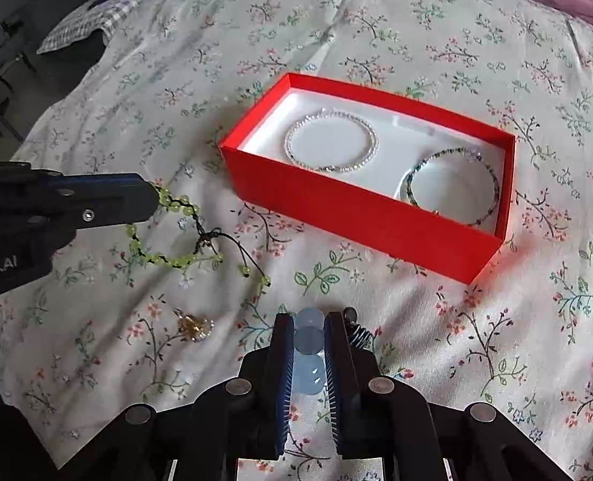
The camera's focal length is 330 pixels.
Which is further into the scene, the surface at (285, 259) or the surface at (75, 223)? the surface at (285, 259)
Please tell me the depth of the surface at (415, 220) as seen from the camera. 16.7 centimetres
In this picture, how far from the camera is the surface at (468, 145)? 19.5 centimetres
